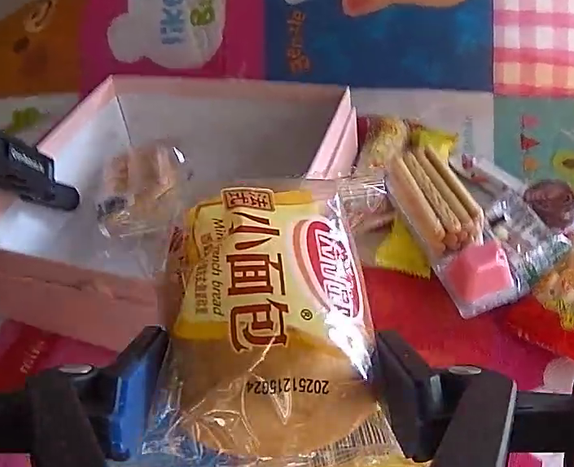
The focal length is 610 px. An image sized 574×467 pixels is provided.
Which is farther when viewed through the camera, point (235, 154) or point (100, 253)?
point (235, 154)

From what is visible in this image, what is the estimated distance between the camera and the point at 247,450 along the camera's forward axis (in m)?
0.12

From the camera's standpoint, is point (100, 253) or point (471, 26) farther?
point (471, 26)

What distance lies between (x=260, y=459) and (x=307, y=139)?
1.092ft

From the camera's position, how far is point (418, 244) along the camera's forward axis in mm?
360

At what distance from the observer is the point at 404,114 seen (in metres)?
0.48

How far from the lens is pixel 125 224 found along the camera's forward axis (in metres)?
0.40

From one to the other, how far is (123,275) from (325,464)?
196 mm

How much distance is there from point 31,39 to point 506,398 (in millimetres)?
636

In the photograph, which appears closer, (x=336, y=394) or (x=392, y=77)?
(x=336, y=394)

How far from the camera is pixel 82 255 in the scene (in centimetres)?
40.2

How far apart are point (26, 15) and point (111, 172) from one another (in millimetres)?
321

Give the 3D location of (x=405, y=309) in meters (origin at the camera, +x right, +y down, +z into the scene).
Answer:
(0.069, 0.044, 0.348)

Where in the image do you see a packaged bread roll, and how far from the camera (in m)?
(260,299), 0.119 m

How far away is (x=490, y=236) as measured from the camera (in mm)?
356

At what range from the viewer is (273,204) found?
0.13 meters

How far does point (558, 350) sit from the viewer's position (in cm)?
30.3

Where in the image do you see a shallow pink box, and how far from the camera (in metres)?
(63, 272), 0.301 metres

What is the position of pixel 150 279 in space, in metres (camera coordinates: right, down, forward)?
(-0.065, 0.022, 0.285)
